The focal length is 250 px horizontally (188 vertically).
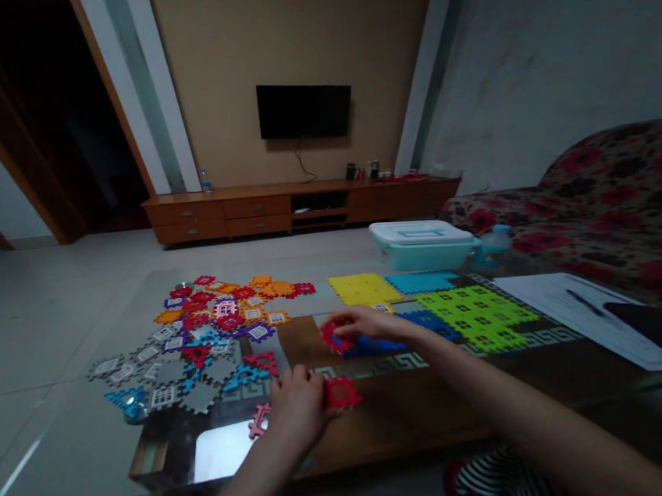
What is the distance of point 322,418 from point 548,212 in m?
1.67

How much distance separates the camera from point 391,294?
0.66m

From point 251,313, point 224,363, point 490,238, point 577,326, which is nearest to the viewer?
point 224,363

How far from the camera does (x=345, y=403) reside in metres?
0.37

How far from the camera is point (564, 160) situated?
1.64 m

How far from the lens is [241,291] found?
2.022ft

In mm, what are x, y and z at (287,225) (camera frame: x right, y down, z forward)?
(-373, -250, 2054)

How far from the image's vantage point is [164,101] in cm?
142.8

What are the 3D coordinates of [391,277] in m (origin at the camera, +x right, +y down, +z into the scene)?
(0.163, 0.112, 0.747)

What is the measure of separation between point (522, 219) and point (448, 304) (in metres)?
1.03

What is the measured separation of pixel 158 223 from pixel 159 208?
0.472ft

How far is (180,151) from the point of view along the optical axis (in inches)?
65.61

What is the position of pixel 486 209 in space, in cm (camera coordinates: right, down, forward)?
(73.4, -24.6, 137.4)

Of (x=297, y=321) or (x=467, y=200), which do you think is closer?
(x=297, y=321)

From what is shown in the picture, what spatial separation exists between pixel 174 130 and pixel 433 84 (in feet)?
6.93

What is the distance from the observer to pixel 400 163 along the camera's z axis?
2625mm

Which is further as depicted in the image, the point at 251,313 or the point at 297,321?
the point at 297,321

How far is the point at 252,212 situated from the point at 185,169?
2.264 ft

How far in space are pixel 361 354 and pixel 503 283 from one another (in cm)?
50.5

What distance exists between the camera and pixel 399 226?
2.753 ft

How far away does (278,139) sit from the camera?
6.561 ft

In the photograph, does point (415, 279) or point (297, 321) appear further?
point (297, 321)

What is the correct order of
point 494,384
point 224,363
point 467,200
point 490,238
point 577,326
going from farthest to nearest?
point 467,200
point 490,238
point 577,326
point 224,363
point 494,384
